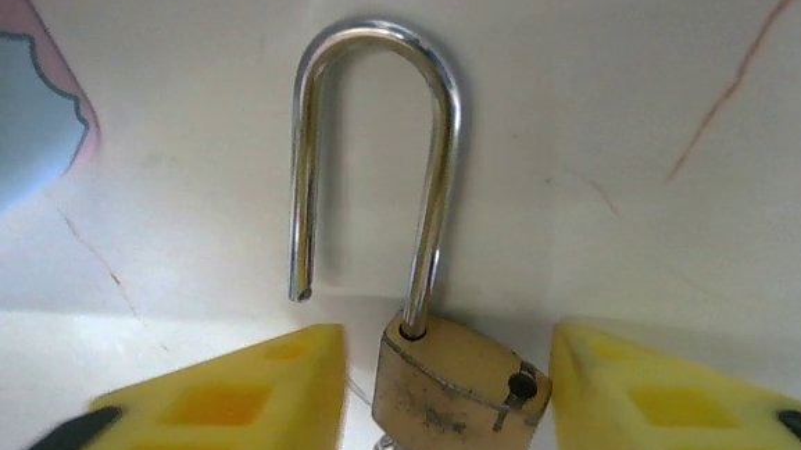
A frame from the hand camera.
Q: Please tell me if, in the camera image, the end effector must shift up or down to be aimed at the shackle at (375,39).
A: Up.
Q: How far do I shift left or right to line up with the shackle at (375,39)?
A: Left: 1.0 centimeters.
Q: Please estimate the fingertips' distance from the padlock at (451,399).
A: 0.8 centimeters.
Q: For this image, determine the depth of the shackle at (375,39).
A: 7.1 centimeters.
